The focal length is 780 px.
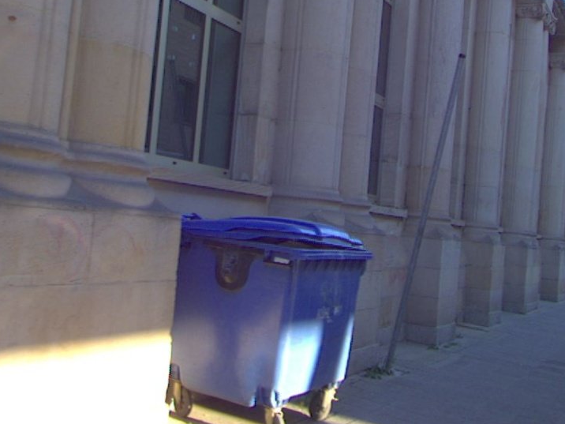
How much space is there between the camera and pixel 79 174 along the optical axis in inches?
160

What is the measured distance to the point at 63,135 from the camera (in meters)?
4.04

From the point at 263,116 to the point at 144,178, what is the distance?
2557 mm

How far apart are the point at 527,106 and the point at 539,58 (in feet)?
3.16

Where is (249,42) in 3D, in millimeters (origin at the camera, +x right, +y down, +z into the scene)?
(-287, -1420, 6712)

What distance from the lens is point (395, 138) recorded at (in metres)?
9.96

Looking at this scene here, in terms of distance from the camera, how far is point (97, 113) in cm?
413

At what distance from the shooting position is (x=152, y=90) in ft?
14.6

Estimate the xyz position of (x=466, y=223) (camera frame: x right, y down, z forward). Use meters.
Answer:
(3.00, 0.17, 12.80)

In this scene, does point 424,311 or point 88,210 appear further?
point 424,311

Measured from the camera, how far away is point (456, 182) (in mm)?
12498

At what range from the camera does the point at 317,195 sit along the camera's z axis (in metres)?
6.76

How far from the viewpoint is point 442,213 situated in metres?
10.0

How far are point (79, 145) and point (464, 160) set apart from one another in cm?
960

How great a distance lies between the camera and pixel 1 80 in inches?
138

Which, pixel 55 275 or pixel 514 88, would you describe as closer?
pixel 55 275

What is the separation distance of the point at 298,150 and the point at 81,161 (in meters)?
2.90

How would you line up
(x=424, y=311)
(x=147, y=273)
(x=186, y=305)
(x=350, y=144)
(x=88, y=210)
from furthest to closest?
(x=424, y=311) → (x=350, y=144) → (x=186, y=305) → (x=147, y=273) → (x=88, y=210)

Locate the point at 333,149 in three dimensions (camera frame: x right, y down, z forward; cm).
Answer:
(44, -53, 684)

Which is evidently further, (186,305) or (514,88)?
(514,88)

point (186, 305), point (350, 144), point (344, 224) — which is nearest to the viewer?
point (186, 305)

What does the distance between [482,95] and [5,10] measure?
33.9ft

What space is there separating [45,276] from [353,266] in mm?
2330
